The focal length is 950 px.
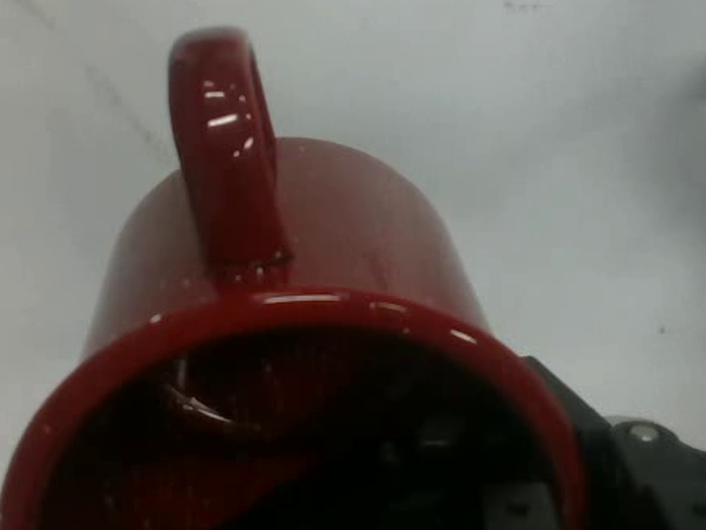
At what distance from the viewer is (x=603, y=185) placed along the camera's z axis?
0.948 ft

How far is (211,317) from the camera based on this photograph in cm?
11.9

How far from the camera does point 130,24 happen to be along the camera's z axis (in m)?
0.31

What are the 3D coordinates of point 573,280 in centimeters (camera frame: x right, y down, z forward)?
(6.8, 0.5, 29.5)

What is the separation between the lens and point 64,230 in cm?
32.4

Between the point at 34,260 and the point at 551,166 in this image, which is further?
the point at 34,260

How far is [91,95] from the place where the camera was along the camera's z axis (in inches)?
12.42

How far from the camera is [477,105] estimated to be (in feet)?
0.96

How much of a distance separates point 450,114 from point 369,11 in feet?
0.13

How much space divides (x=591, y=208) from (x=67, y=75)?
0.573 ft

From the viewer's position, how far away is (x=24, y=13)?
31.6 cm

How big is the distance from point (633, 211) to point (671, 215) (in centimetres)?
1.1

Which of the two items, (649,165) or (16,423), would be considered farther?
(16,423)

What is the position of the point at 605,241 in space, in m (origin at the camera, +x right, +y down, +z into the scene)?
(0.077, -0.007, 0.291)

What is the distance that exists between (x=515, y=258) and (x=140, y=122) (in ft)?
0.42

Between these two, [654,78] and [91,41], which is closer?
[654,78]

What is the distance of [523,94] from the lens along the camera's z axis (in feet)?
0.95
